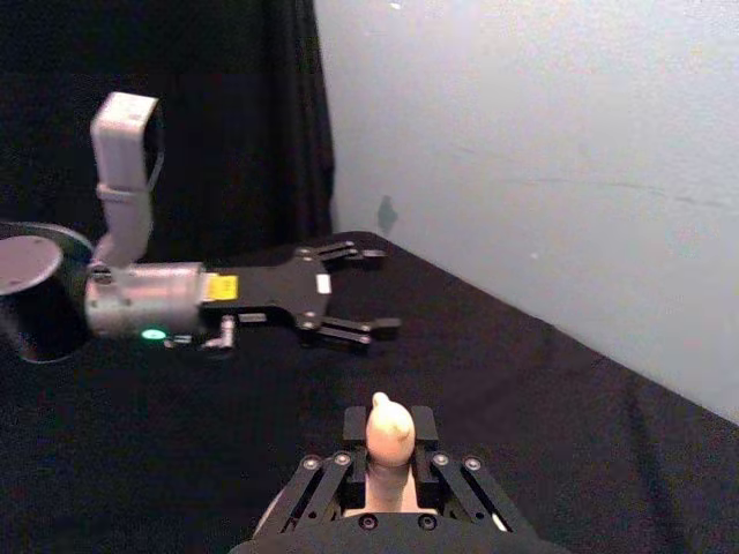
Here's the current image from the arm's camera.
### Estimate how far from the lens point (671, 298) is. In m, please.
Around 0.403 meters

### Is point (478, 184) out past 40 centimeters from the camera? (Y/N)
Y

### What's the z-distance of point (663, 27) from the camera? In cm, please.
Around 35.7 centimeters

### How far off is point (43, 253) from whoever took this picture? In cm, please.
Around 30.8 centimeters

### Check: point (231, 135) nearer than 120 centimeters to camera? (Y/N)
Y

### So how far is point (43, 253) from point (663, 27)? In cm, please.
Around 49.3 centimeters

